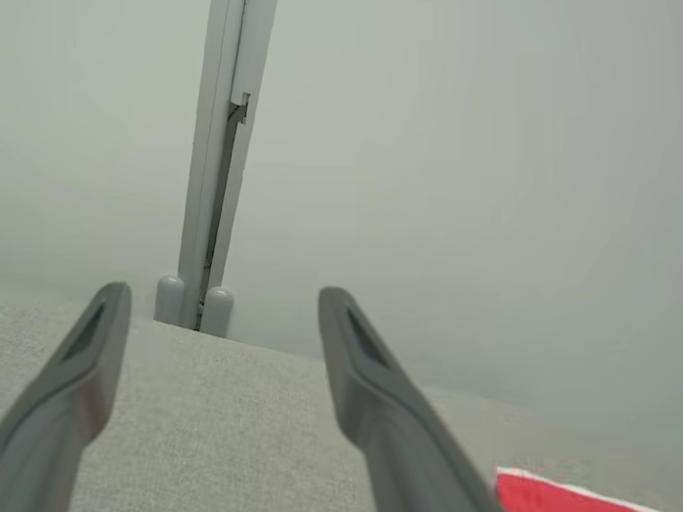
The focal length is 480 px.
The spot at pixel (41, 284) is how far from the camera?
roughly 631 millimeters
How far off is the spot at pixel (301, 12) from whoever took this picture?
roughly 507 millimeters
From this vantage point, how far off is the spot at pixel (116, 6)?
roughly 492 millimeters
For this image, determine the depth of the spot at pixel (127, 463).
roughly 234 millimeters
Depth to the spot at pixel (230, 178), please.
roughly 582 millimeters
